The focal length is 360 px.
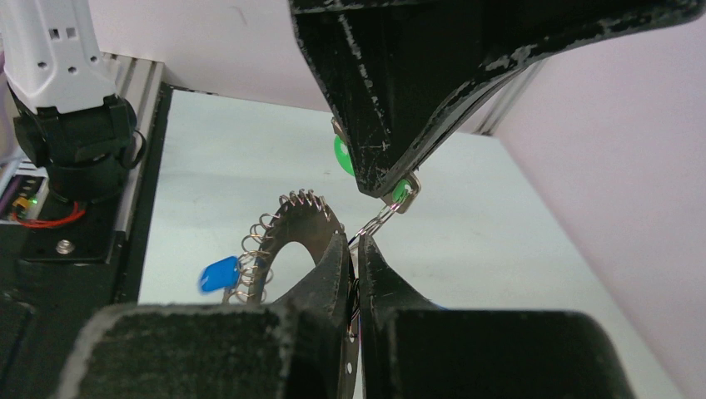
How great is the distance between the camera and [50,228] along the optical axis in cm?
36.7

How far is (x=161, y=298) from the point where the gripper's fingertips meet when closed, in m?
0.309

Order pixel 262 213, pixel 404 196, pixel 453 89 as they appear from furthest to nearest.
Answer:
pixel 262 213 > pixel 404 196 > pixel 453 89

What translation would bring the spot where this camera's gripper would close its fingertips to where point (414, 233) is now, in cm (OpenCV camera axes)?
(9.1, 3.3, 40.5)

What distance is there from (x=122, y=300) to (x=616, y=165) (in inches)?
29.62

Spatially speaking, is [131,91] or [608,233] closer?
[131,91]

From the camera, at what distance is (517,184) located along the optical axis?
753mm

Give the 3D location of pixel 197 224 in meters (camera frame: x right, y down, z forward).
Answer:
(-0.195, 0.028, 0.440)

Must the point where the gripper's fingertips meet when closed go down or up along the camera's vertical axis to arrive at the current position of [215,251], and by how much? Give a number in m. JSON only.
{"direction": "down", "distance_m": 0.043}

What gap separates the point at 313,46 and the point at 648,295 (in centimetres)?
68.4

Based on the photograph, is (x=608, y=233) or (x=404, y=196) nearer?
(x=404, y=196)

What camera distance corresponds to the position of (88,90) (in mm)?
301

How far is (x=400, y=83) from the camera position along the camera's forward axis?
4.39 inches

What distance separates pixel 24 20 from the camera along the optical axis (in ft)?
0.813

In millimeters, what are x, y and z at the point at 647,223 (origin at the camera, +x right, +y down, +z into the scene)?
(469, 36, 570)

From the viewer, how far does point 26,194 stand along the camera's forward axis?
39.4 cm

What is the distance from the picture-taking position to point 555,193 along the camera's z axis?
2.376ft

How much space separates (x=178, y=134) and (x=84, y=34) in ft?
0.862

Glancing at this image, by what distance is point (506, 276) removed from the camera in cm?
55.8

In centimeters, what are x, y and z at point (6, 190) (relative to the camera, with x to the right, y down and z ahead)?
(-38.4, -1.1, 39.0)

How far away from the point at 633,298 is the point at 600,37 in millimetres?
690

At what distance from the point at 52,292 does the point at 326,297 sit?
0.383 m

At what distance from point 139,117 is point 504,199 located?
2.114 ft

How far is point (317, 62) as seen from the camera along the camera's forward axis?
0.119m

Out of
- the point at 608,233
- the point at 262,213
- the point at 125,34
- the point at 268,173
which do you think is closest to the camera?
the point at 262,213

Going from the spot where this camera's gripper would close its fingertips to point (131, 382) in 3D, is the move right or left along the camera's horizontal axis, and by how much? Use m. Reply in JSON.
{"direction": "left", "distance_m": 0.018}

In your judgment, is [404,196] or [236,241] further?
[236,241]
